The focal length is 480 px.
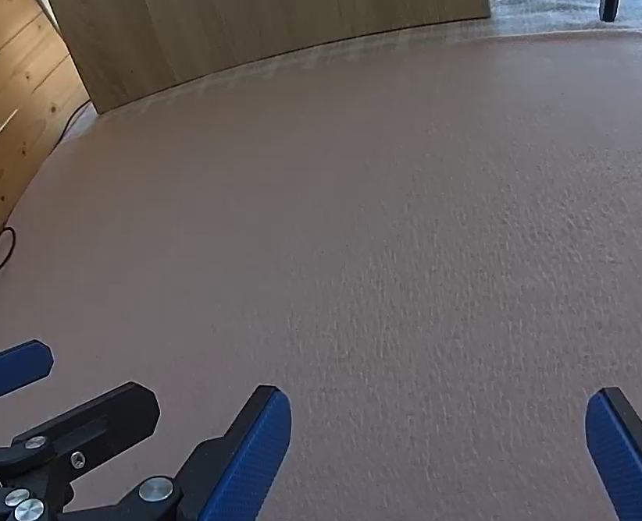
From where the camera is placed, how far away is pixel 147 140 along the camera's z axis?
1.665 ft

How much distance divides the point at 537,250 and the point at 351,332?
0.354 ft

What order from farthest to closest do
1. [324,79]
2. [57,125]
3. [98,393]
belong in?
[57,125] → [324,79] → [98,393]

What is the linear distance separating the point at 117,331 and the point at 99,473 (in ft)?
0.345

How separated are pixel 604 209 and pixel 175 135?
414 mm

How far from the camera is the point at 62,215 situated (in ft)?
1.625

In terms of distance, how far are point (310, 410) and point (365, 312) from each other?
0.198ft

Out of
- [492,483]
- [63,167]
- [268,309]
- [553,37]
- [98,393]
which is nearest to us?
[492,483]

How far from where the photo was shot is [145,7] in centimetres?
50.5

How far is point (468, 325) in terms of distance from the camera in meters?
0.226

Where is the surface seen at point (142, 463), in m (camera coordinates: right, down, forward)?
(-0.113, 0.118, 0.257)

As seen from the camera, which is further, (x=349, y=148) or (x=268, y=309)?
(x=349, y=148)

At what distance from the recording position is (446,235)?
0.265m

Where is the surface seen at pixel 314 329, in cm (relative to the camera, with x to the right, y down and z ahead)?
(-0.4, 3.8, 26.3)

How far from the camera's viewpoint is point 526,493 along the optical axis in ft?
0.553

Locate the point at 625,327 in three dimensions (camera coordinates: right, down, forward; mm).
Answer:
(139, 32, 189)

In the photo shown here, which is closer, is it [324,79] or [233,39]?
[324,79]

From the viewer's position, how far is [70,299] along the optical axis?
0.388 metres

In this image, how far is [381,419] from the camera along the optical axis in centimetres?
21.6

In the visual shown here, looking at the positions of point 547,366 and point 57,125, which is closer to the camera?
point 547,366

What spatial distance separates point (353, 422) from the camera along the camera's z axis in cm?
22.2

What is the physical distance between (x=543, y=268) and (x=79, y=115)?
0.738 metres

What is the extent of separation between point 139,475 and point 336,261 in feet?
0.582
